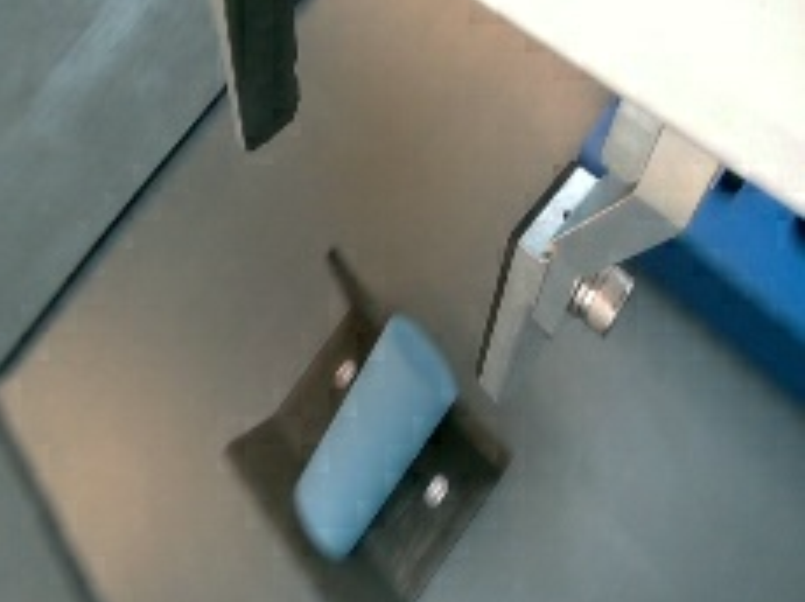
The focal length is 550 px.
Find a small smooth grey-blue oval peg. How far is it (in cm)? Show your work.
Location: (404, 386)
Endpoints: (333, 418), (409, 461)
Span in the image = sqrt((409 - 333)**2 + (461 - 418)**2) = 87 px
Physical span ~ 4.4 cm
Depth = focal length * physical span / span in the image = 550 * 4.4 / 87 = 27.8 cm
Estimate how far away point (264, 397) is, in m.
0.356
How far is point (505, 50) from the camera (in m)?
0.374
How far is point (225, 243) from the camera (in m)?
0.385
